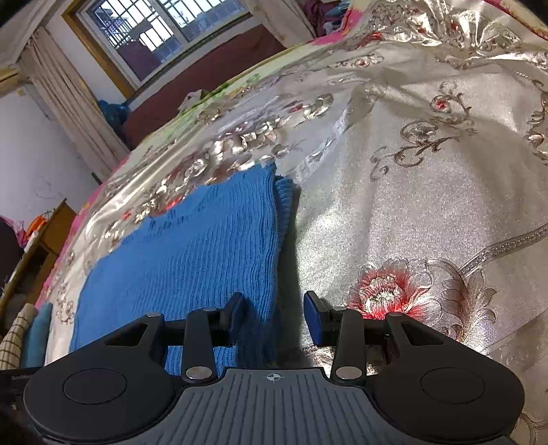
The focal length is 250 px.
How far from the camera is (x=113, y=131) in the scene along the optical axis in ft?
6.125

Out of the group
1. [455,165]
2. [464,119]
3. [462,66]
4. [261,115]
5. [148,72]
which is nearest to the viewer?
[455,165]

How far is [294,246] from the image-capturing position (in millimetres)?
194

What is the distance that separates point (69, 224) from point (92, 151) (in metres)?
1.031

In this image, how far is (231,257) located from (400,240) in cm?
11.7

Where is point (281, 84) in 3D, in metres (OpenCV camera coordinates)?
(0.016, -0.370, 0.544)

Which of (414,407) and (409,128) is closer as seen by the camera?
(414,407)

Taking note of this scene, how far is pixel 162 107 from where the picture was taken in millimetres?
1837

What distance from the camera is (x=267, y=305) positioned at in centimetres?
13.7

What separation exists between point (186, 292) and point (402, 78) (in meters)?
0.380

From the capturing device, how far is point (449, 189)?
137 millimetres

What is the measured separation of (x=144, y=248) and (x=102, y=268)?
108 millimetres

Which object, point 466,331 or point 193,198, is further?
point 193,198

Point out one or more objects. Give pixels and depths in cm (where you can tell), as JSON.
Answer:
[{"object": "bedspread", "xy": [427, 204], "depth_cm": 14.4}, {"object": "window", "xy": [163, 30]}]

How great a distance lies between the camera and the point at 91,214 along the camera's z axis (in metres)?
0.763

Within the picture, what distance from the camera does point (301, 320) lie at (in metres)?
0.151

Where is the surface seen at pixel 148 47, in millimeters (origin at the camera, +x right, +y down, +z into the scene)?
(-1221, -1829, 1738)

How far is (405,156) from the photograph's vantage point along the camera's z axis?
177 mm
